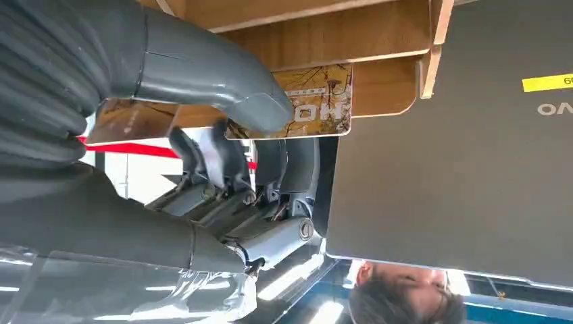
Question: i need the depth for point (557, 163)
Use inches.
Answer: 6.9 inches

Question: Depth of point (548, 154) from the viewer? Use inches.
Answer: 7.0 inches

